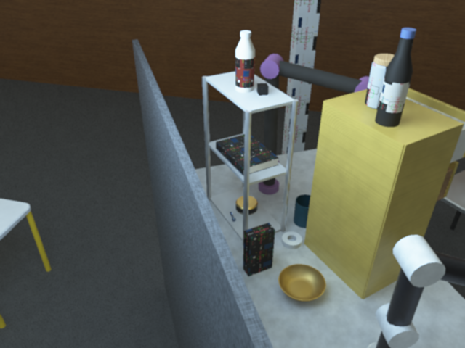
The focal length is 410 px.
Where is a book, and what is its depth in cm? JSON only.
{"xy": [236, 154], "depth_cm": 140.4}
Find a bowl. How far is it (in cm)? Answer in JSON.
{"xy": [301, 282], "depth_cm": 130.8}
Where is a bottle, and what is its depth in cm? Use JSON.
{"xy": [245, 64], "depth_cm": 122.2}
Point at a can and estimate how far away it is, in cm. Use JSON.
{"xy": [251, 205], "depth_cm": 156.7}
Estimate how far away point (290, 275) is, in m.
1.319
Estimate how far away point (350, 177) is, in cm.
114.5
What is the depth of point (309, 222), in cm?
139.0
